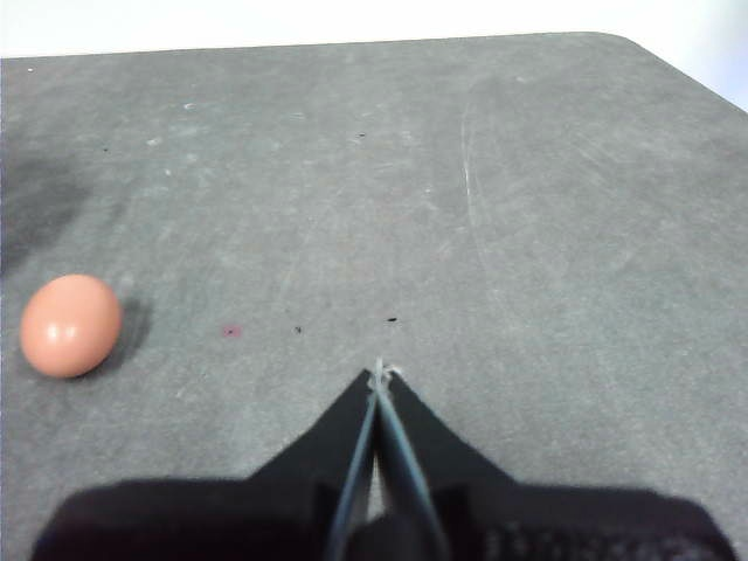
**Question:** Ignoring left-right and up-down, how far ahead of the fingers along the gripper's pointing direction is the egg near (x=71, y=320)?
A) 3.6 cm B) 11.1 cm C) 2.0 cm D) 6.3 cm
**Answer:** B

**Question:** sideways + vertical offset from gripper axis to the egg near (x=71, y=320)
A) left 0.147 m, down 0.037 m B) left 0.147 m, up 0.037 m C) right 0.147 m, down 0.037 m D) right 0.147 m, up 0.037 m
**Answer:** A

